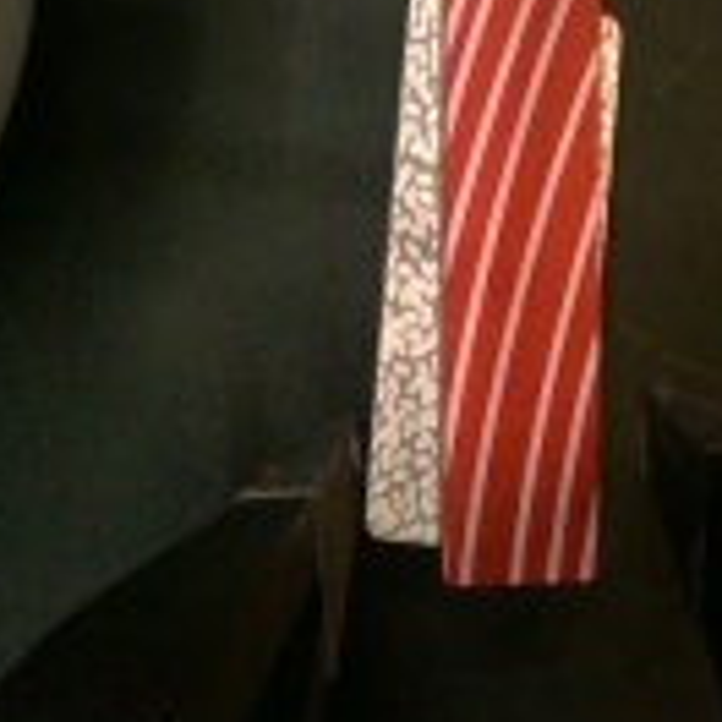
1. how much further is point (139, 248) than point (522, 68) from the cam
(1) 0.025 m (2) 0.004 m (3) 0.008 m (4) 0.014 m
1
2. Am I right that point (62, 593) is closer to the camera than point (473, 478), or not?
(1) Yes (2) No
2
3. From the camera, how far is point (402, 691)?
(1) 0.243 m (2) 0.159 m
2
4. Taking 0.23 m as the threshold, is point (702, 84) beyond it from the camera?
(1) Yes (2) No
2
